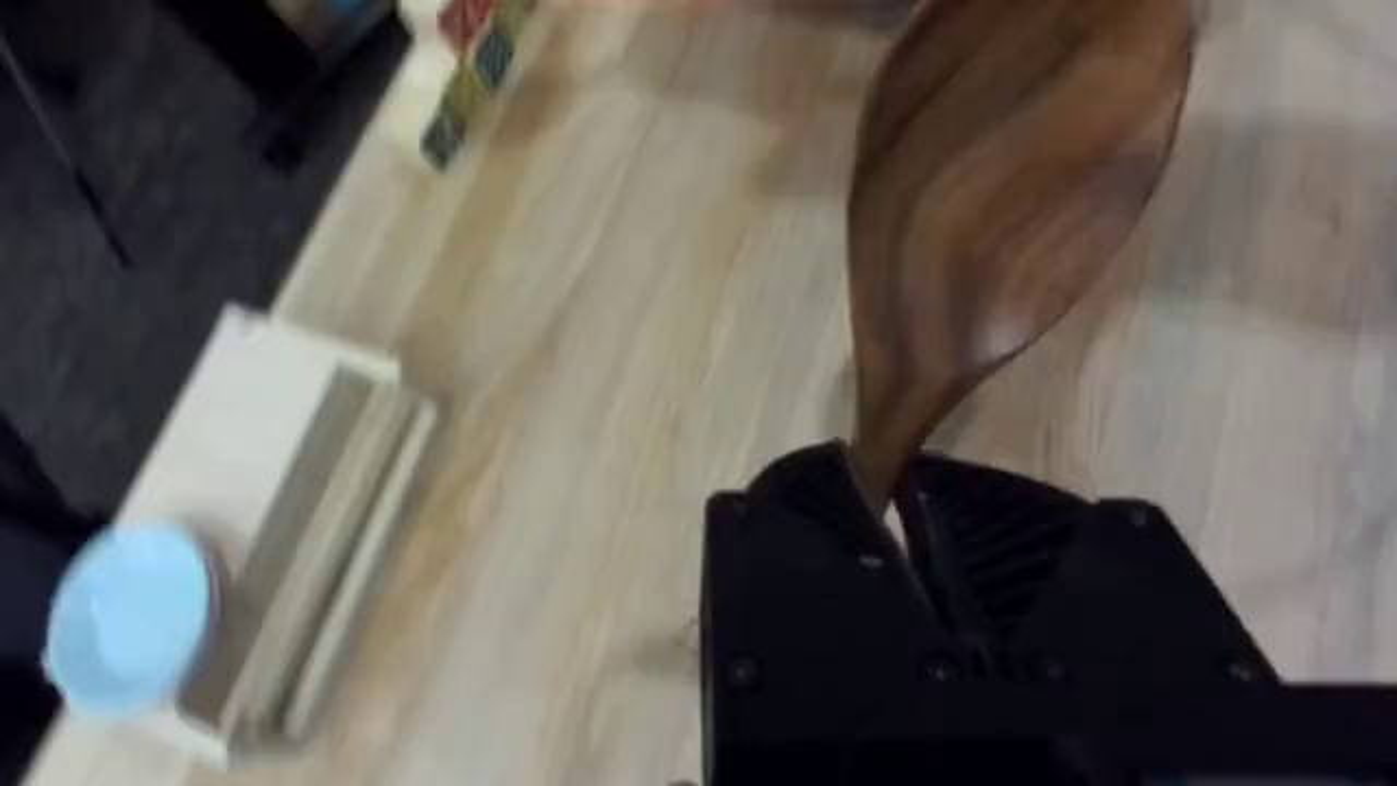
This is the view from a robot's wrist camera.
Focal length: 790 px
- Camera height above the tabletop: 0.378 m
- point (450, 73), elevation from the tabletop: 0.033 m
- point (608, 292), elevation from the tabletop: 0.000 m
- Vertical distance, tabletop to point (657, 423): 0.000 m
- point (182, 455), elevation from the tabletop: 0.052 m
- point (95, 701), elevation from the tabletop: 0.070 m
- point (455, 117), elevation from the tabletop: 0.015 m
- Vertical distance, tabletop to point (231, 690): 0.049 m
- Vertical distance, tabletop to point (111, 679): 0.070 m
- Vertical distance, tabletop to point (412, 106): 0.030 m
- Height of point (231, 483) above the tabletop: 0.052 m
